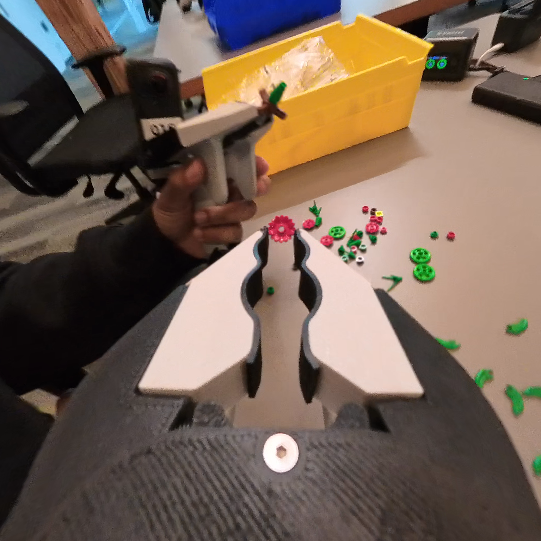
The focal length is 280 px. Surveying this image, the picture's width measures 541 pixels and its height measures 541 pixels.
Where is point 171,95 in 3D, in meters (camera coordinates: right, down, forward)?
(-0.093, -0.168, 0.267)

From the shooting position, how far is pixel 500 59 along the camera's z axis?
0.447m

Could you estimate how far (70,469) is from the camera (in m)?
0.055

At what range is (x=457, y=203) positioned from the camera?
303mm

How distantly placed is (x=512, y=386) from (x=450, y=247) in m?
0.130

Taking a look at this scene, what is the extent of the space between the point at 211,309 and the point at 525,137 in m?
0.453

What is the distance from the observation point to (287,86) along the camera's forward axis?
0.414 metres

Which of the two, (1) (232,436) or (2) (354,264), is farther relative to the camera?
(2) (354,264)

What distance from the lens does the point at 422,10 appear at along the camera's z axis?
21.37 inches

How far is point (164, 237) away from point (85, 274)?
85 millimetres

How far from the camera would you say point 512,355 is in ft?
0.692

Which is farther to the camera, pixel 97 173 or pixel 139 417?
pixel 97 173

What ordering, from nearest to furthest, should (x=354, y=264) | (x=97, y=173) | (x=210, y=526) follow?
1. (x=210, y=526)
2. (x=354, y=264)
3. (x=97, y=173)

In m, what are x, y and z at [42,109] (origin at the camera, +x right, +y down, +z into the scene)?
(-0.841, -0.601, 1.063)

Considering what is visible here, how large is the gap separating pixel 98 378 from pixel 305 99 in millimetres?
362

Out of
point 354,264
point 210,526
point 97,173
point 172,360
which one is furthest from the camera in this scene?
point 97,173

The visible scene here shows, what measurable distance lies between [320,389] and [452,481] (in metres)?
0.032

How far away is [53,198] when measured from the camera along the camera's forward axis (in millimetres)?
2067

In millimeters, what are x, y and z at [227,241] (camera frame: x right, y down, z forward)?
(-38, -28, 263)

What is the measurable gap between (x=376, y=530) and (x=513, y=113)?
1.673 feet

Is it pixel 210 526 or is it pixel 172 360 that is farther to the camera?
pixel 172 360

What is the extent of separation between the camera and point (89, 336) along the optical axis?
304 mm

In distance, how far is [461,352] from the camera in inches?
8.72
